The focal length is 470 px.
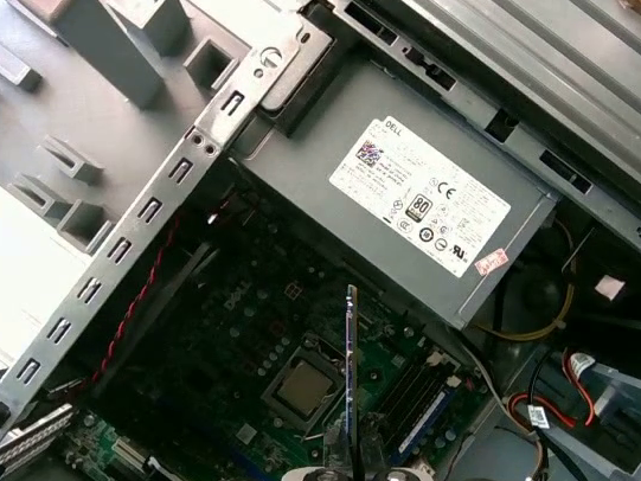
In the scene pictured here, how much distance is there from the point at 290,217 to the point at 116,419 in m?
0.18

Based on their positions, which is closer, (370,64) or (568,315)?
(370,64)

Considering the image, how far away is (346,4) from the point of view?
8.61 inches

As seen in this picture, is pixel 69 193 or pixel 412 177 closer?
pixel 412 177

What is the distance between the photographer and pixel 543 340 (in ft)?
1.20

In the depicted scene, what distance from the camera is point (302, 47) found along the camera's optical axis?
8.44 inches

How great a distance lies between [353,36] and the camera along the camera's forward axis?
219 millimetres

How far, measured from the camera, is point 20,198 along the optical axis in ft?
1.15

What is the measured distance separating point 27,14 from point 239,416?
35.2cm

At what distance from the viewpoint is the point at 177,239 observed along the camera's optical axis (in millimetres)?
222

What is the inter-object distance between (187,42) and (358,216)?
0.25 meters

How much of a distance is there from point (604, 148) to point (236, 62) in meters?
0.25

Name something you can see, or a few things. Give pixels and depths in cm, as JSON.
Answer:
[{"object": "grey power supply", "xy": [420, 203], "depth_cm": 22.3}]

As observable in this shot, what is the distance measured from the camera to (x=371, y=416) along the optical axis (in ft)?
1.16

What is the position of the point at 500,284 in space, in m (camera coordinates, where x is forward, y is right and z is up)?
(0.372, 0.144, -0.036)

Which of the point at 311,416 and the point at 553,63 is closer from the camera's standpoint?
the point at 311,416

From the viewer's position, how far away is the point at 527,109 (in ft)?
0.69

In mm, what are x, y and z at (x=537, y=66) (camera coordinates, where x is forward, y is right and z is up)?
(388, 178, 142)
